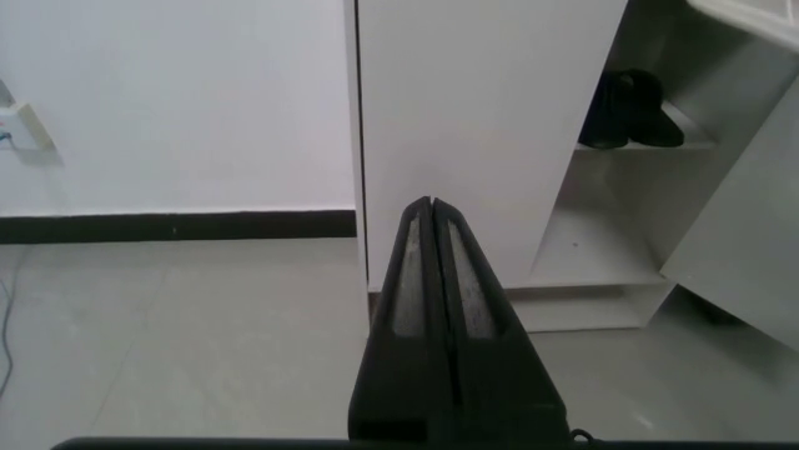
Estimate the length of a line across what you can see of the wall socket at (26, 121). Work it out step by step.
True span: about 7.9 cm
Endpoints: (26, 104), (26, 149)
Apparent span = 149 - 104 = 45 px
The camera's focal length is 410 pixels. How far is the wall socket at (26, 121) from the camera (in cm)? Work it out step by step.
Depth = focal length * true span / apparent span = 410 * 7.9 / 45 = 72.0 cm
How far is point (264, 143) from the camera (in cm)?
76.1
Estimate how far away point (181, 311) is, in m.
0.776
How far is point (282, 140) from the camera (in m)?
0.760
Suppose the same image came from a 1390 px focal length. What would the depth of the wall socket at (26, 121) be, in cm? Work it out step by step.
Depth = focal length * true span / apparent span = 1390 * 7.9 / 45 = 244.0 cm
